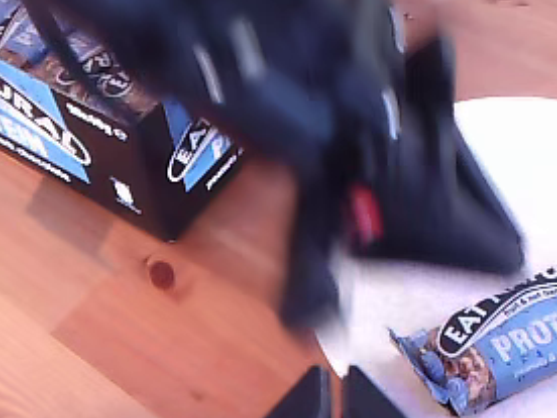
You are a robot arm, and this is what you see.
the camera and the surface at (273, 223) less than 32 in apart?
Yes
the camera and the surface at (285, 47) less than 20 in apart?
Yes
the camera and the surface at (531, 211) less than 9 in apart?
No
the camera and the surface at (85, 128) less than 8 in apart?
No
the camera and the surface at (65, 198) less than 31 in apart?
Yes
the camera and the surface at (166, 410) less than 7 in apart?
No
